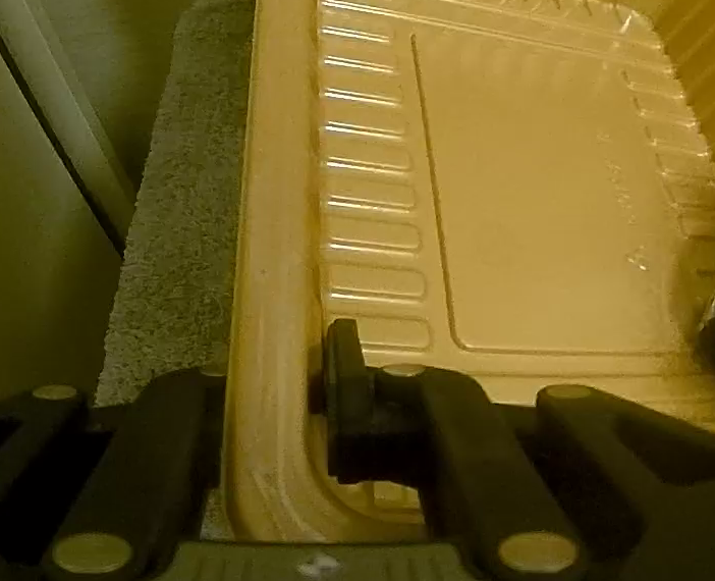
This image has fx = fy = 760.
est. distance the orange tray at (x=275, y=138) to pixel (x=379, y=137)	10.2 centimeters
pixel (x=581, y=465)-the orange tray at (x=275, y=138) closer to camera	pixel (x=581, y=465)
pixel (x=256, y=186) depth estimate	12.7 centimeters
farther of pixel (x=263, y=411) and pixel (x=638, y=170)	pixel (x=638, y=170)
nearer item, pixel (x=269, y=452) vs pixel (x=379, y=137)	pixel (x=269, y=452)
